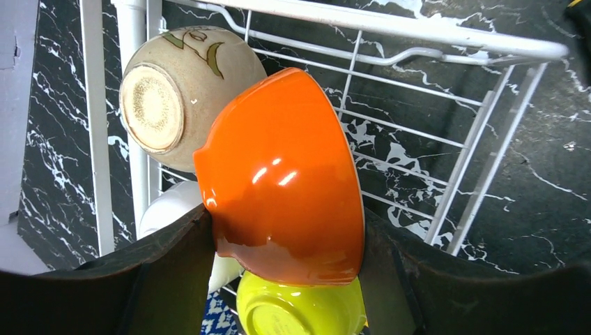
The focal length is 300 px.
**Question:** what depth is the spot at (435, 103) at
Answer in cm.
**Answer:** In camera coordinates, the spot at (435, 103) has a depth of 22.2 centimetres.

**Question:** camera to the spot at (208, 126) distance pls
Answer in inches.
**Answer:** From where the picture was taken, the spot at (208, 126) is about 7.6 inches away.

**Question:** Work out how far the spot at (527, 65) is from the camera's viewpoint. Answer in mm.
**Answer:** The camera is separated from the spot at (527, 65) by 193 millimetres.

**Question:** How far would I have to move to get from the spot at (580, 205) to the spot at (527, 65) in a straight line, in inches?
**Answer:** The real-world distance between the spot at (580, 205) and the spot at (527, 65) is approximately 4.0 inches.

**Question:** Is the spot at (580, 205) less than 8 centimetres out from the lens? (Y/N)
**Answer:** N.

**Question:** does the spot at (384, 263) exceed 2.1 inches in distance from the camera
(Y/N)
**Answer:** Y.

